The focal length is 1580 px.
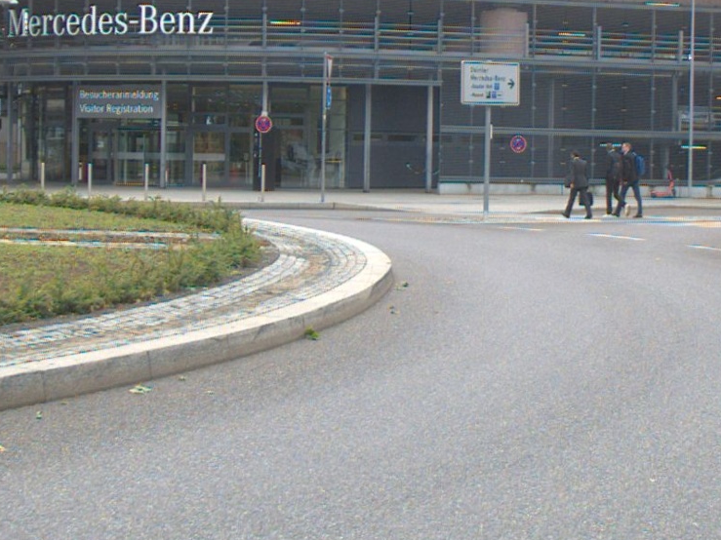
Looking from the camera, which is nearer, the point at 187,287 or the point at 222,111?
the point at 187,287

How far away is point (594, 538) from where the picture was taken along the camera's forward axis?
6434 mm

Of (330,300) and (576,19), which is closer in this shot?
(330,300)

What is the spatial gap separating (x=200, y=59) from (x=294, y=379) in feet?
162

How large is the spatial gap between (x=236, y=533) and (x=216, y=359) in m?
4.17

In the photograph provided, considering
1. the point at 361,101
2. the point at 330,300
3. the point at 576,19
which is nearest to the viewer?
the point at 330,300

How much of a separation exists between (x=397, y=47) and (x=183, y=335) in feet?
200

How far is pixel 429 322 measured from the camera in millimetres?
13599

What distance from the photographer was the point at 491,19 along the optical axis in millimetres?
65778

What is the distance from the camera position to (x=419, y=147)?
63.4 meters

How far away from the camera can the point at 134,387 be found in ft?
31.2

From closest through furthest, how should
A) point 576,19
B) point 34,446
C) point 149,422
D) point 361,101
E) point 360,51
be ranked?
point 34,446, point 149,422, point 360,51, point 361,101, point 576,19

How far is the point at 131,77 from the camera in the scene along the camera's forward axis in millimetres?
58927

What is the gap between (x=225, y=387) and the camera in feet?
32.7

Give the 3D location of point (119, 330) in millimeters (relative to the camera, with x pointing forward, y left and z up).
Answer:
(11332, 1730, -414)

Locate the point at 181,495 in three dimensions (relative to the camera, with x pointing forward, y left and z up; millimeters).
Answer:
(6977, 784, -943)

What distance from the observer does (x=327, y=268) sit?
57.1 ft

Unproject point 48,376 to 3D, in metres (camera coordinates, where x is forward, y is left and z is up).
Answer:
(8.88, 1.75, -0.57)

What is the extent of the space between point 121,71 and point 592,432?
5197cm

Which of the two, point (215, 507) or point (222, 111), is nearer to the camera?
point (215, 507)

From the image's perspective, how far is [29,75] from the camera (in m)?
60.9

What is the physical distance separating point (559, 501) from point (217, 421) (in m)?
2.30

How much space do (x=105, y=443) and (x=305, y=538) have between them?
1906 mm
